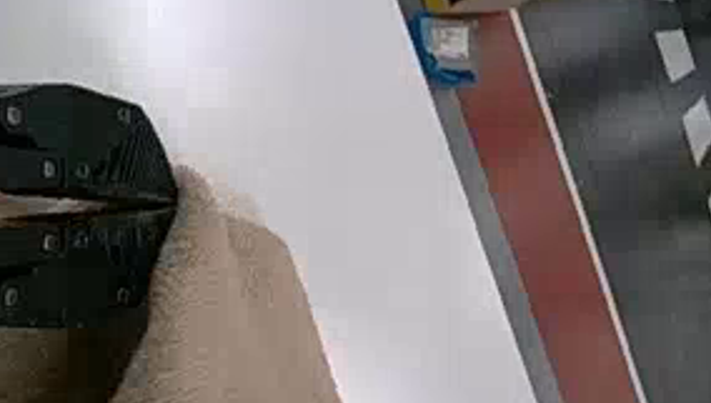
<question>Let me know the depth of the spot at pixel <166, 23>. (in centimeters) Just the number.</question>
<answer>28.4</answer>
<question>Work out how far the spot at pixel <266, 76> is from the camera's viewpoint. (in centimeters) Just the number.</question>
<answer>32.6</answer>
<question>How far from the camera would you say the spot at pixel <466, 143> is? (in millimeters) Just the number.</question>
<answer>2144</answer>
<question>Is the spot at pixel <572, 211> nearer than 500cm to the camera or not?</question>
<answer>yes</answer>
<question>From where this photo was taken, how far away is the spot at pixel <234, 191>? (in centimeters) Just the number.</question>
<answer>29.2</answer>
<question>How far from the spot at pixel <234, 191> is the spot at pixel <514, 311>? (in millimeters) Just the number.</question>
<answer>1991</answer>
